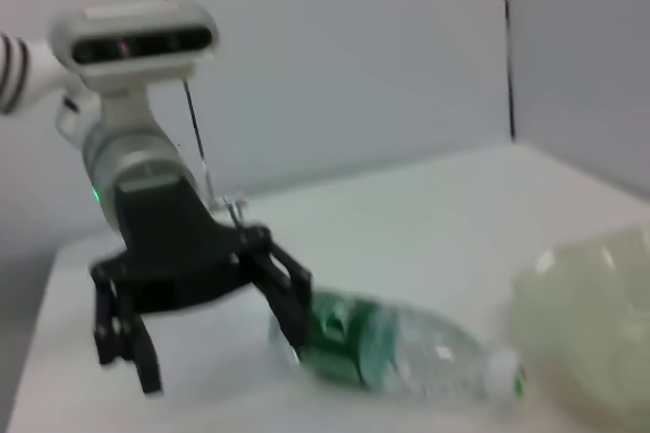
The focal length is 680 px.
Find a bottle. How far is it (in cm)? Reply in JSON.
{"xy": [369, 345], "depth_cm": 44.7}
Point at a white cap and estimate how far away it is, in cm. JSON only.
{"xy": [503, 375], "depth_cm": 41.2}
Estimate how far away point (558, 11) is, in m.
0.755
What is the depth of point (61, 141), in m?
0.821
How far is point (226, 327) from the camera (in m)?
0.588
